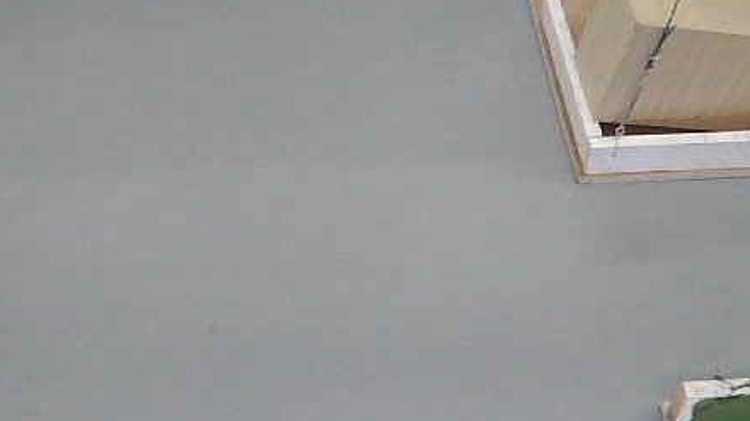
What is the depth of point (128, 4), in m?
2.200
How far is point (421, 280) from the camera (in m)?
1.598
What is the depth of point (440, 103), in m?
1.928
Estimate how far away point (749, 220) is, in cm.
169.1
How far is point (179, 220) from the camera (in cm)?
169.0
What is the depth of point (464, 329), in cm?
151.8
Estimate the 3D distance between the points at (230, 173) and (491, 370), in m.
0.713
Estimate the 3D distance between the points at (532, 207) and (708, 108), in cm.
43.2
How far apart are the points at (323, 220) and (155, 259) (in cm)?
33.5
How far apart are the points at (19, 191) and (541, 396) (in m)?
1.164
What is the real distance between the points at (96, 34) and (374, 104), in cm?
77.5
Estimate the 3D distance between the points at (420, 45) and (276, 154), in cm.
49.4
